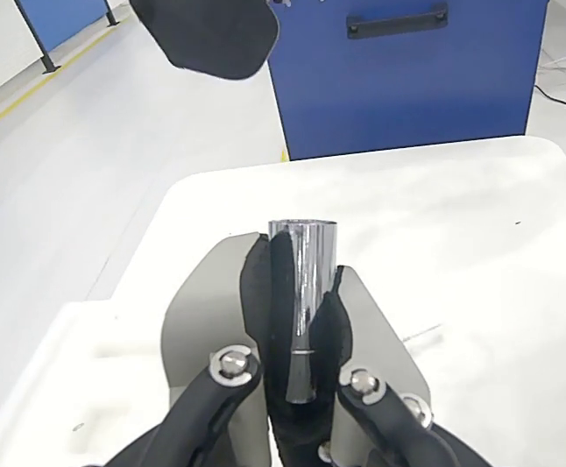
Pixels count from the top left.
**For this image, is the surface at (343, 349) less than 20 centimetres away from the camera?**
yes

